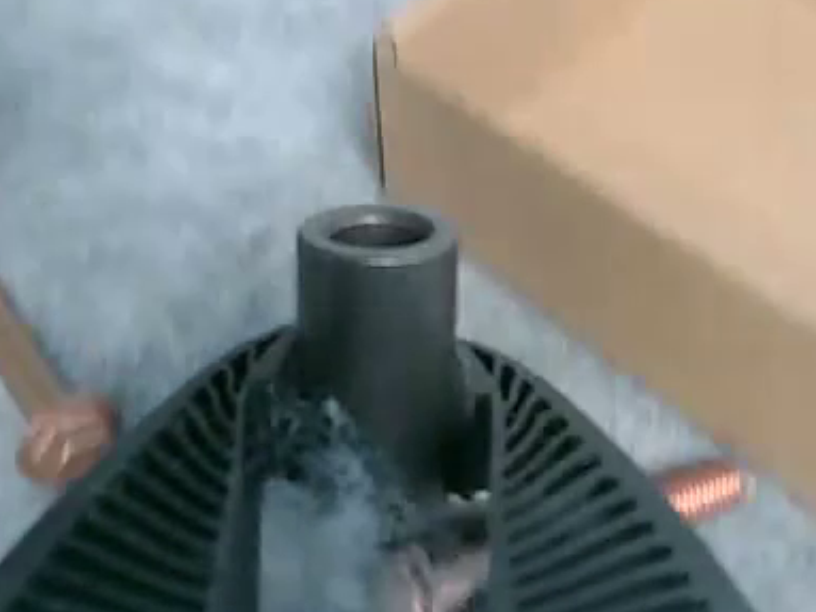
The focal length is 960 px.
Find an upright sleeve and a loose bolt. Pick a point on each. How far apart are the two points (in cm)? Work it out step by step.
Upright sleeve: pixel (380, 278), depth ≈ 10.9 cm
Loose bolt: pixel (47, 414), depth ≈ 18.5 cm
Difference across the image ≈ 7.6 cm
Depth difference = 18.5 − 10.9 = 7.6 cm
Distance = √(difference across the image² + depth difference²) = √(7.6² + 7.6²) = 10.7 cm
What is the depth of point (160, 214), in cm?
23.6
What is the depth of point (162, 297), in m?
0.219
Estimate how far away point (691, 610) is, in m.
0.081
